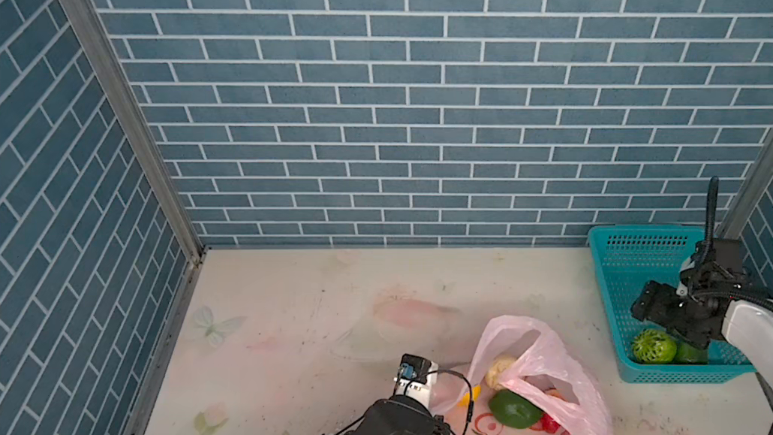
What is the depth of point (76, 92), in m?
0.88
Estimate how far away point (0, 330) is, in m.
0.71
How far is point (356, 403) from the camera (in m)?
1.00
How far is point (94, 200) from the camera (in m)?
0.92
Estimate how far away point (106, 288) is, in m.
0.95
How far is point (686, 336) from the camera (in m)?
0.87
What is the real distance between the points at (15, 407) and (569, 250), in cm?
105.2
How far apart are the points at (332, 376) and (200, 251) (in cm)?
48.4
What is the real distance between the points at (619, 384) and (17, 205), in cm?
98.6
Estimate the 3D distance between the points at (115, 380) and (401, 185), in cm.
64.8
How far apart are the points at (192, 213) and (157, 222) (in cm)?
8.4
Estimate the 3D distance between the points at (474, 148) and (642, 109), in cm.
31.4
